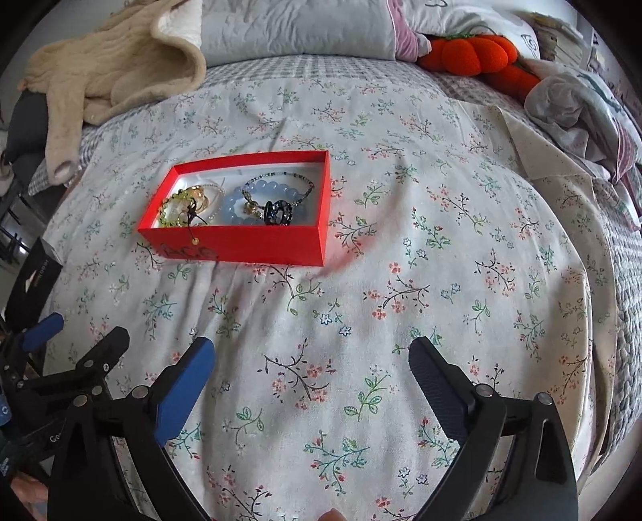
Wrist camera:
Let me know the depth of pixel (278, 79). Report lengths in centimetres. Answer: about 37.1 centimetres
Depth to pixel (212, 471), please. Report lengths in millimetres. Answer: about 133 millimetres
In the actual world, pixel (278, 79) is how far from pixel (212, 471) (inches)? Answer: about 22.9 inches
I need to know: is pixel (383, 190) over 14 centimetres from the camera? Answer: yes
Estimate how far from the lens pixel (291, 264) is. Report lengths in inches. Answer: about 8.7 inches
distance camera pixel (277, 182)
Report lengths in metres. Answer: about 0.216 metres
